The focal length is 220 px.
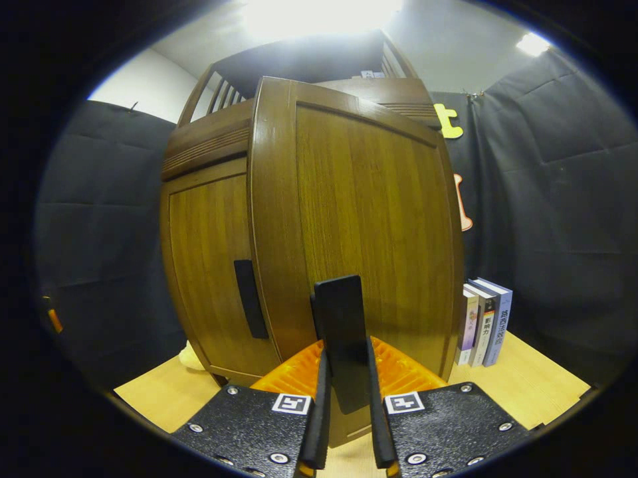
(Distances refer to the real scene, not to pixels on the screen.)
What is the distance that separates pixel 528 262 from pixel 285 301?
883mm

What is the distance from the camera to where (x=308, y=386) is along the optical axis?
0.078m

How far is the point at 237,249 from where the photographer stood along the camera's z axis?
0.327 m

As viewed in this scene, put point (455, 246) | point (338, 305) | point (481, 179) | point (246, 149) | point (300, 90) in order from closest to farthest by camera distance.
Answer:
point (338, 305)
point (300, 90)
point (455, 246)
point (246, 149)
point (481, 179)

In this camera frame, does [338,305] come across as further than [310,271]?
No

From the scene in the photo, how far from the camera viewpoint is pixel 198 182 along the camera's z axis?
0.343 meters

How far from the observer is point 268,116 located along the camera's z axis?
0.145 metres

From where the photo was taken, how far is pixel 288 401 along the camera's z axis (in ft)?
0.195

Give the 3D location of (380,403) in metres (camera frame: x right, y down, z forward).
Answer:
(0.021, 0.075, 0.058)

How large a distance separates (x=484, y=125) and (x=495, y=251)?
0.762m

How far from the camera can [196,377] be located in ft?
1.467

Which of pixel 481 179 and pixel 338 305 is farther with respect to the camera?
pixel 481 179

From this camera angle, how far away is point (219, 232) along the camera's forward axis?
1.096 ft

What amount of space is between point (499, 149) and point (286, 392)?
3.771ft

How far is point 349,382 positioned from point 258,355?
0.292m

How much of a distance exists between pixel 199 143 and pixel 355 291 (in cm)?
42.3

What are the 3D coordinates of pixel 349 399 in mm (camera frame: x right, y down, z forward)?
(18, 142, 120)

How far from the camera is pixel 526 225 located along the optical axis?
0.529 metres

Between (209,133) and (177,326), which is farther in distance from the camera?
(177,326)

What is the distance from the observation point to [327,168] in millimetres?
169

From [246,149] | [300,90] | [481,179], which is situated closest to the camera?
[300,90]

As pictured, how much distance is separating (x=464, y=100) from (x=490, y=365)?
1506mm

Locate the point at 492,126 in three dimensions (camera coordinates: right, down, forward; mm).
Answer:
(823, -659, 652)
